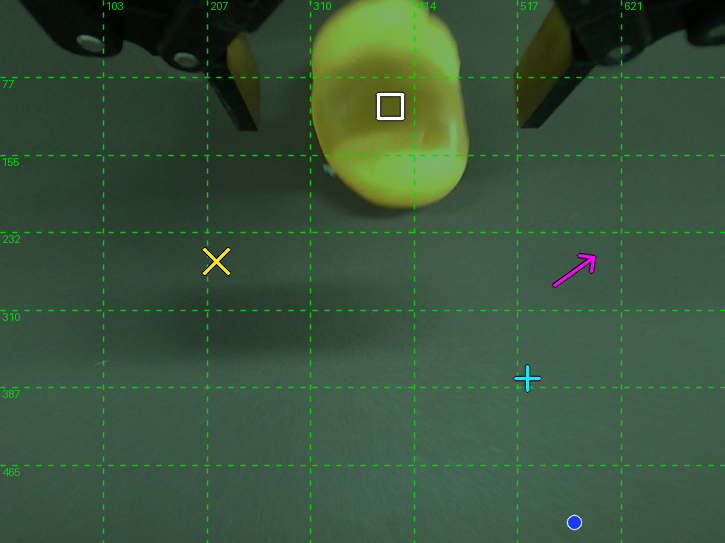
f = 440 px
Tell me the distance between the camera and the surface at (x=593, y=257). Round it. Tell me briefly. The surface at (x=593, y=257) sits about 20 centimetres away.
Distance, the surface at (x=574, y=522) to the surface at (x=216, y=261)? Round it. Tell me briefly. Close to 18 centimetres.
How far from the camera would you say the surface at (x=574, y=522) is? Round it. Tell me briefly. Estimated at 17 centimetres.
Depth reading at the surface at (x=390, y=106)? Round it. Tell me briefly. 17 centimetres.
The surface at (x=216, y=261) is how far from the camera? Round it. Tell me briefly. Close to 19 centimetres.
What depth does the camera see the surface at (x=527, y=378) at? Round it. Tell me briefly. Looks like 19 centimetres.
